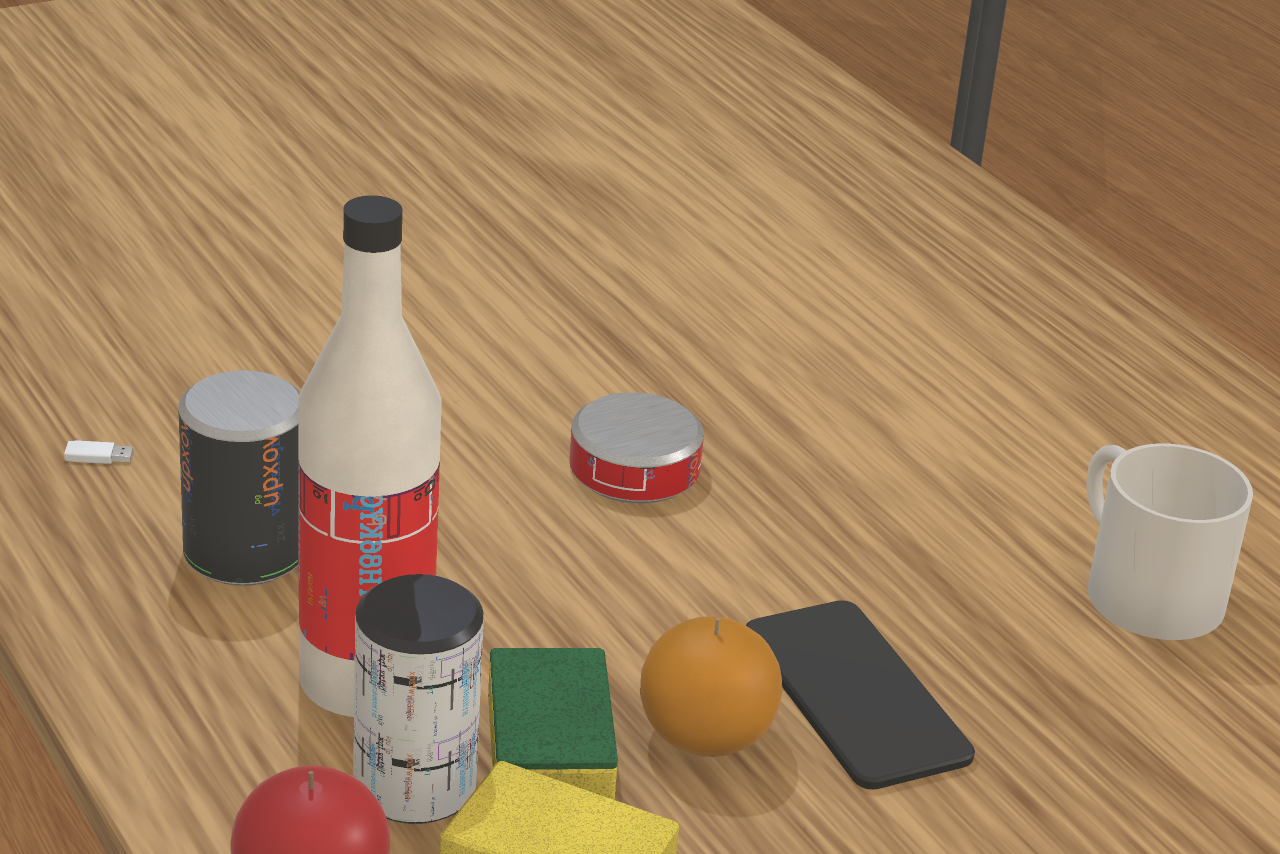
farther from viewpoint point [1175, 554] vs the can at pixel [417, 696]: Point [1175, 554].
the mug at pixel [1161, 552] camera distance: 1.53 m.
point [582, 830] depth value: 1.32 m.
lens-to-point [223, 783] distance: 1.39 m.
